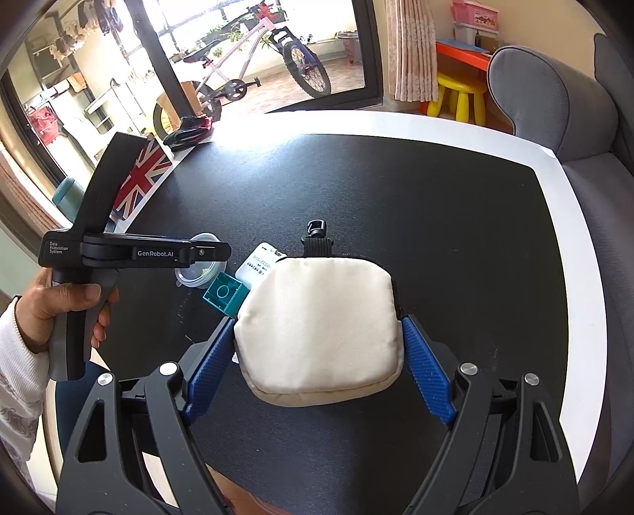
Q: What depth would a depth sensor at the camera report for the spot at pixel column 468, row 306? A rough figure will do.
A: approx. 17 centimeters
Q: the spot at pixel column 345, row 63 vs the spot at pixel column 225, row 197, which is further away
A: the spot at pixel column 345, row 63
Q: What's the camera's distance to the container near column 197, row 273? A rough figure will do.
A: approx. 23 centimeters
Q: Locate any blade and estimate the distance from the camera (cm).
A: not in this picture
Q: How far is the teal toy brick from where the picture was taken? A rough figure will do.
A: approx. 20 centimeters
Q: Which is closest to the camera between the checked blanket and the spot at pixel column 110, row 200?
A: not visible
